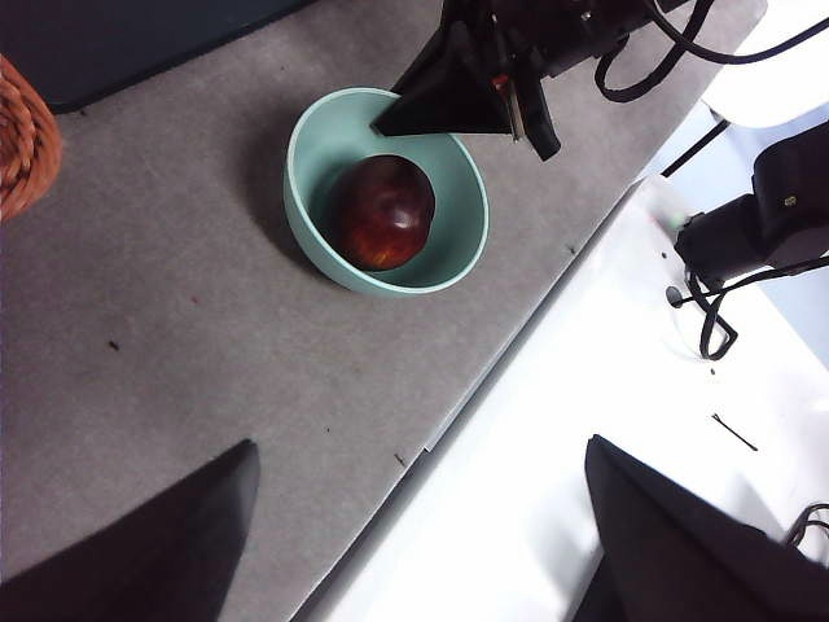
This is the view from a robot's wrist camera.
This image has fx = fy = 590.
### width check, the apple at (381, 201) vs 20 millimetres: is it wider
Yes

